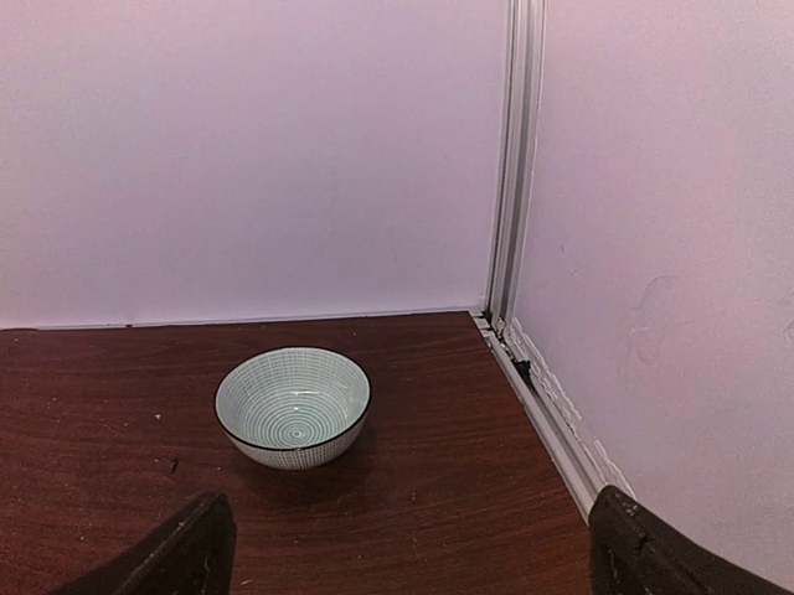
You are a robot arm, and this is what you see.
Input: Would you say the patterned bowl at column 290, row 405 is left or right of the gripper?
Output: left
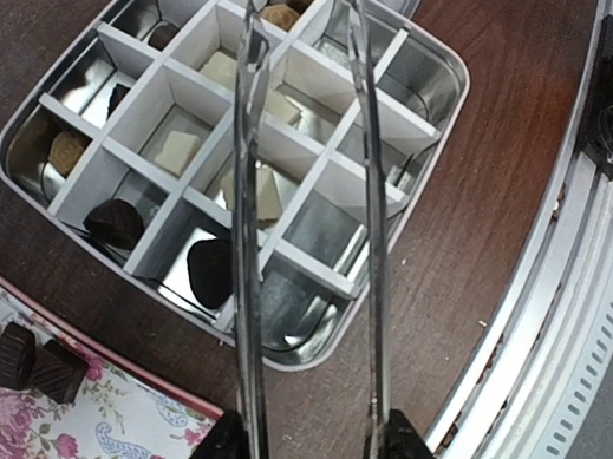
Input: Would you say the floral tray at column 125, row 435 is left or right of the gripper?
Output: left
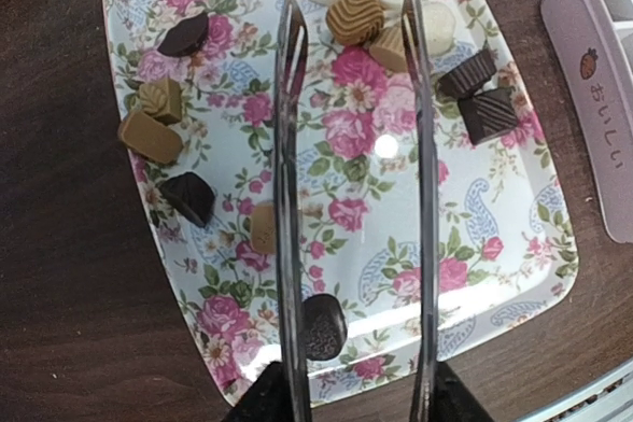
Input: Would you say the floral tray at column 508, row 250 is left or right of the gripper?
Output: right
